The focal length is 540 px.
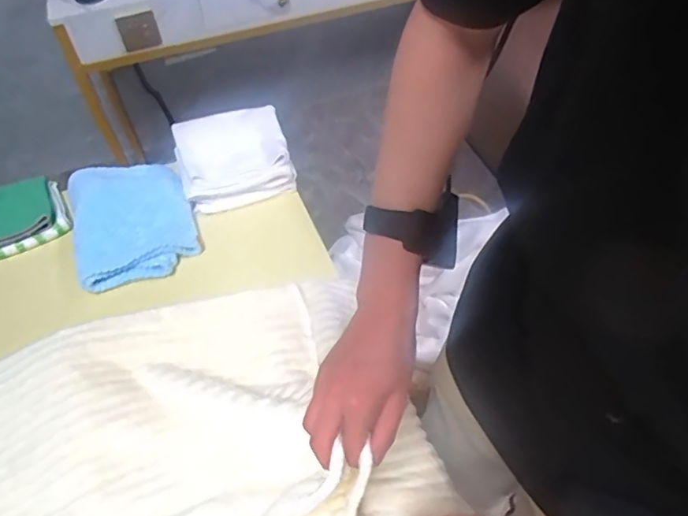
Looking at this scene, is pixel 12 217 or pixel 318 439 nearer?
pixel 318 439

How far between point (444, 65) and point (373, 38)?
5.327 feet

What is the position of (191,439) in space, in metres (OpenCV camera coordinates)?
(-0.159, 0.188, 0.553)

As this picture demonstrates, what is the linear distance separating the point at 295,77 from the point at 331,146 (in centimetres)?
28.6

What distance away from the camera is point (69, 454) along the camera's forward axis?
54.5 cm

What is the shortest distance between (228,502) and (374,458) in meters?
0.148

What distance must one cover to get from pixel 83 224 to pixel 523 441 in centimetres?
65.3

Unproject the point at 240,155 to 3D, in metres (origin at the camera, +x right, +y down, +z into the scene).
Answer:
(-0.166, -0.164, 0.840)

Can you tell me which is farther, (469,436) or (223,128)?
(223,128)

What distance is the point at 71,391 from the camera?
1.917 ft

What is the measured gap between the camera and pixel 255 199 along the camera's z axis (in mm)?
846

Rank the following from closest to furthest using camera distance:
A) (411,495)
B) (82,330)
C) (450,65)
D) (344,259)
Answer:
(450,65) < (411,495) < (82,330) < (344,259)

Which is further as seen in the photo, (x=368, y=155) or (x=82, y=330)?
(x=368, y=155)

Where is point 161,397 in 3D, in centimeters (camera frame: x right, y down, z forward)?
(-20.1, 15.2, 58.2)

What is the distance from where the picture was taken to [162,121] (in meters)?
1.890

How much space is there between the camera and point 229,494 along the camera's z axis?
50.2 centimetres

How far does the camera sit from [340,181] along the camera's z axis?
1897mm

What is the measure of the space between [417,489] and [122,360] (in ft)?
1.198

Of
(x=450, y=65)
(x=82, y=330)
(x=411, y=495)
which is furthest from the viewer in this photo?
(x=82, y=330)

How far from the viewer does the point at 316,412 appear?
474mm

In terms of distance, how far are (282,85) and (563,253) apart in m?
1.554

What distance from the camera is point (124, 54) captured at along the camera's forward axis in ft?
4.077

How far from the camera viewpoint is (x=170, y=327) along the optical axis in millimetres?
664
